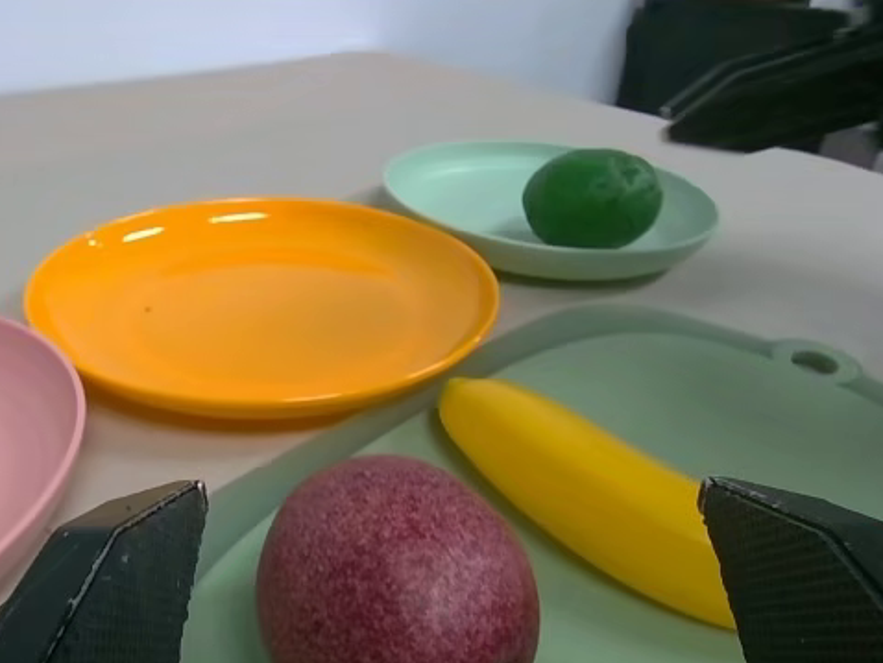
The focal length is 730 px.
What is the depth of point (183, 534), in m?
0.093
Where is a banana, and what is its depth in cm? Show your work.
Position in the image: (617, 506)
Endpoints: (567, 545), (624, 444)
Size in the image = √((624 − 567)² + (545 − 444)²) = 116 px
Physical size ≈ 3.5 cm
Distance from the camera = focal length × physical size ÷ size in the image = 730 × 3.5 ÷ 116 = 22.0 cm
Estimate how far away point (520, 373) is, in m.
0.294
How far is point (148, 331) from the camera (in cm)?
30.6
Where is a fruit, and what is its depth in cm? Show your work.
Position in the image: (597, 196)
Endpoints: (523, 198), (662, 198)
Size in the image = 662 − 523 = 139 px
Physical size ≈ 7.1 cm
Distance from the camera = focal length × physical size ÷ size in the image = 730 × 7.1 ÷ 139 = 37.3 cm
